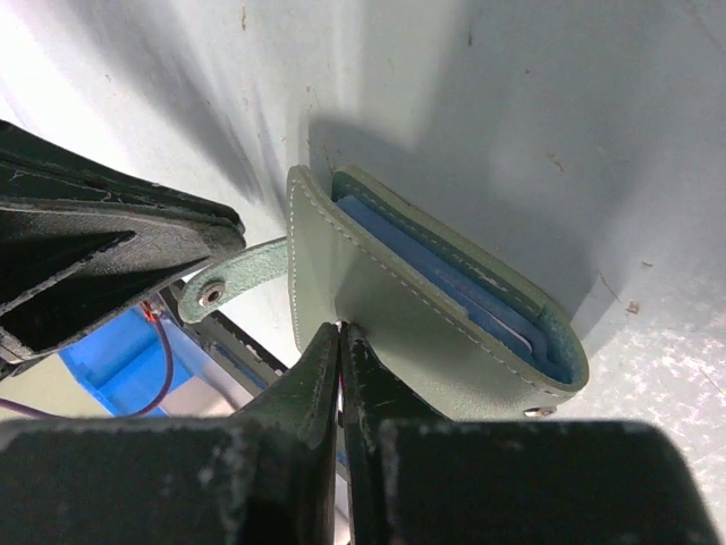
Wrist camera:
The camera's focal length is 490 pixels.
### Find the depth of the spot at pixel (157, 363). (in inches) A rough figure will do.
Around 25 in.

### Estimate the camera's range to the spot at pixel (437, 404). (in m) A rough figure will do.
Around 0.13 m.

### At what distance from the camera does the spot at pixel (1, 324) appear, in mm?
Around 147 mm.

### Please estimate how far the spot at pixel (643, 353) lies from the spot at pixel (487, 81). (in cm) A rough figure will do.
Around 6 cm.

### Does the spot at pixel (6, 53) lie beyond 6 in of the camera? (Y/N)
Y.

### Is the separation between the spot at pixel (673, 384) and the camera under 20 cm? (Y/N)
Y.

